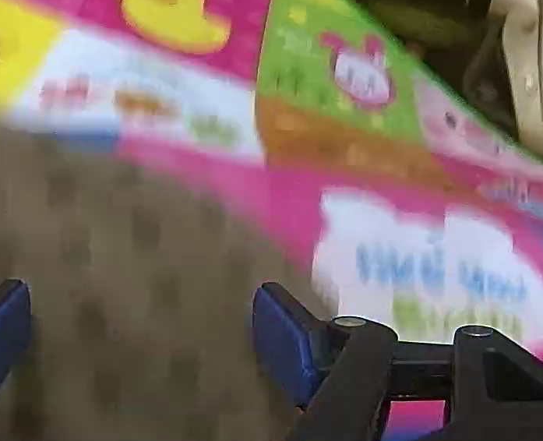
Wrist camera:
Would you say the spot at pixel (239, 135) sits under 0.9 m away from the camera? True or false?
true
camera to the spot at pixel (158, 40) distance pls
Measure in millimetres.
520 mm
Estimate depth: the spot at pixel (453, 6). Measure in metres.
1.238 m
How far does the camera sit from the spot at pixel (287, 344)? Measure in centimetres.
10.8 cm
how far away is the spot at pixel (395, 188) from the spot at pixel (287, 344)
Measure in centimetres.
28.5 cm
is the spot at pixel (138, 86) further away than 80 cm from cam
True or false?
false
